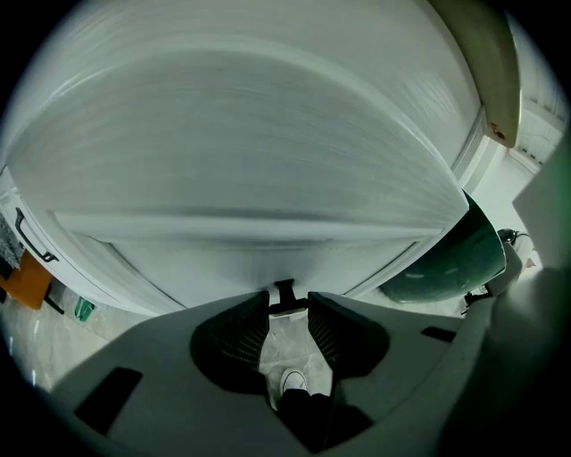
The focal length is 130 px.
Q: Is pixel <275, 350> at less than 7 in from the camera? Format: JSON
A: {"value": false}
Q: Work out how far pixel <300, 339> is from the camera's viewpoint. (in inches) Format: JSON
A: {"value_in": 17.7}
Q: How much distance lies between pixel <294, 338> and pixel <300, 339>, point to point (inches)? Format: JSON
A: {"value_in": 0.9}
